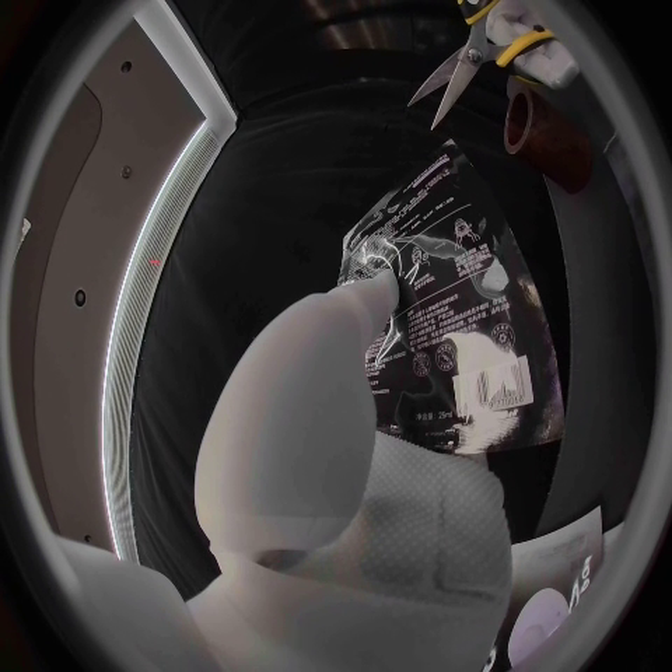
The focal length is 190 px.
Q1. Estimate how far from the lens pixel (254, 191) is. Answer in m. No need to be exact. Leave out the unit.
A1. 0.75

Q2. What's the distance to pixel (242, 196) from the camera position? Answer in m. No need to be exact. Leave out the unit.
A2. 0.77

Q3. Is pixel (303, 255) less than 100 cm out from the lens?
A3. yes

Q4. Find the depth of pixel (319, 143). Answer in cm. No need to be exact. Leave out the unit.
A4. 69

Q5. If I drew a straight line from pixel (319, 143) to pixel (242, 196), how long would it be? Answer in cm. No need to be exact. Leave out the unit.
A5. 42

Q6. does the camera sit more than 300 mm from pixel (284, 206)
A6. yes

